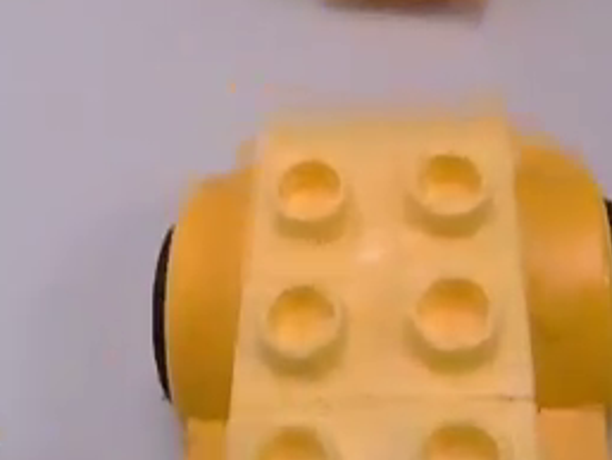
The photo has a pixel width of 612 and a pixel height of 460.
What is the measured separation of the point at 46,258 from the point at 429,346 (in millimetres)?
84

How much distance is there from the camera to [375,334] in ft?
0.337

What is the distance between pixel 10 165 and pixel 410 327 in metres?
0.099

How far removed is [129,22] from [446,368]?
0.117 meters

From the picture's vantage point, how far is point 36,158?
0.567ft

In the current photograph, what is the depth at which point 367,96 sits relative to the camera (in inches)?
6.67

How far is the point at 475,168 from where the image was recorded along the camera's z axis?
0.111 m

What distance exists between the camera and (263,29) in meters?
0.182

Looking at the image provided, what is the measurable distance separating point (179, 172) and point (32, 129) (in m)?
0.032

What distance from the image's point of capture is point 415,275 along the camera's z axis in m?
0.106

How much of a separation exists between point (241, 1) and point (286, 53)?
18 millimetres

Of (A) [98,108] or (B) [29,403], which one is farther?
(A) [98,108]

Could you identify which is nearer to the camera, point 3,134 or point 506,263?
point 506,263

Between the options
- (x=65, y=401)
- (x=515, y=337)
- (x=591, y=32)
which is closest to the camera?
(x=515, y=337)

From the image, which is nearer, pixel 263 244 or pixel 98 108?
pixel 263 244

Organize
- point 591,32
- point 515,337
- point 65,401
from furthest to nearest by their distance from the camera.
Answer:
point 591,32, point 65,401, point 515,337

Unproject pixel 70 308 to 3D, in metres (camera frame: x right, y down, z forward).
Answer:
(-0.037, 0.012, 0.155)

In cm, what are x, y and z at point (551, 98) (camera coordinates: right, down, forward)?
(4.4, -2.4, 16.3)

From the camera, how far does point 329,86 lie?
172 mm

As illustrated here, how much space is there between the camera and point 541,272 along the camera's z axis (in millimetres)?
111

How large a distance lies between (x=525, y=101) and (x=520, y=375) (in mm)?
78

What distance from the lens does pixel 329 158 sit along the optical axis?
0.377 ft

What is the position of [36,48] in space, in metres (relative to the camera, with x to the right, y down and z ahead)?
(-0.053, -0.036, 0.188)
